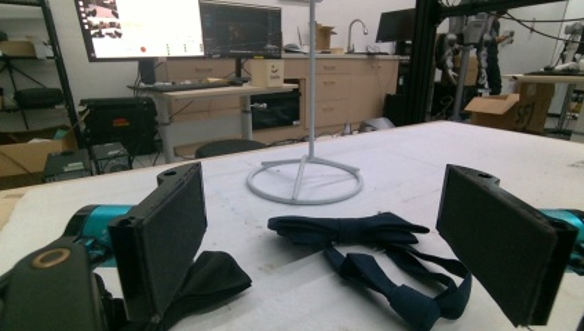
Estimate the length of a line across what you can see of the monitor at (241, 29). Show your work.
Physical size ≈ 50.3 cm
Edges: (203, 28), (280, 31)
Size in pixels = sqrt((280 - 203)^2 + (31 - 28)^2) = 77 px
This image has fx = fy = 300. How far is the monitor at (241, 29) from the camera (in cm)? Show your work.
Depth = focal length * physical size / size in pixels = 300 * 50.3 / 77 = 196.0 cm
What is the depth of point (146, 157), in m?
2.54
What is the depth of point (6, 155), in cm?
175.3
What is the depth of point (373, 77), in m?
3.30
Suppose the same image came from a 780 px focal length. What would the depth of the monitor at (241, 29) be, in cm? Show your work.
Depth = focal length * physical size / size in pixels = 780 * 50.3 / 77 = 509.5 cm
